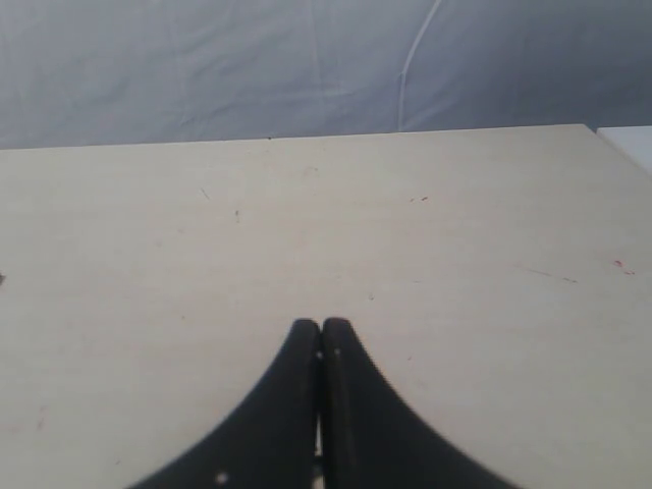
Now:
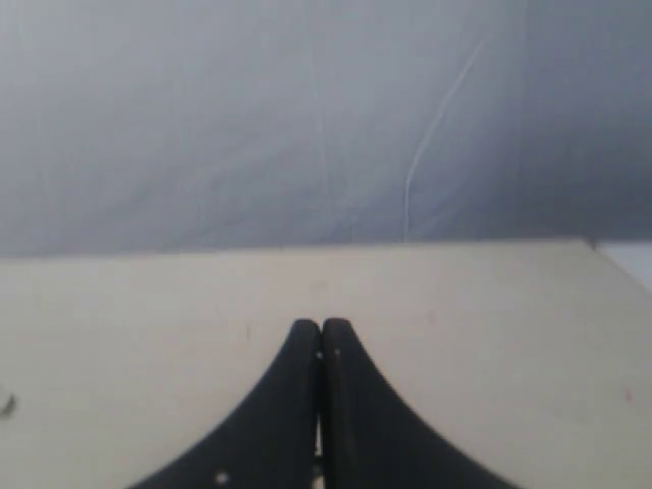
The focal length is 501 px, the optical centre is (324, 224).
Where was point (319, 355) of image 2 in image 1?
on the gripper
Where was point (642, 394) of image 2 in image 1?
[633, 274]
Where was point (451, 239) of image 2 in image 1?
[448, 129]
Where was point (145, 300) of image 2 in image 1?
[130, 190]
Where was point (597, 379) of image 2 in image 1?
[589, 260]
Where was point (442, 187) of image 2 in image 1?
[441, 72]
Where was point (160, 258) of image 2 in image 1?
[144, 149]
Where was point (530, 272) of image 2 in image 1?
[528, 159]
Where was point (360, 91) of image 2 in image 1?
out of view
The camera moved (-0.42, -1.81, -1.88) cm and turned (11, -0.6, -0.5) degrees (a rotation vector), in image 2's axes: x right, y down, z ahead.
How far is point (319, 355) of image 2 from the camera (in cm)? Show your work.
In image 1: it moves with the camera, so can't triangulate
Depth: about 9.7 cm
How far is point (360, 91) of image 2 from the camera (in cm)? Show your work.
In image 1: out of view, so can't triangulate
Depth: about 72.4 cm
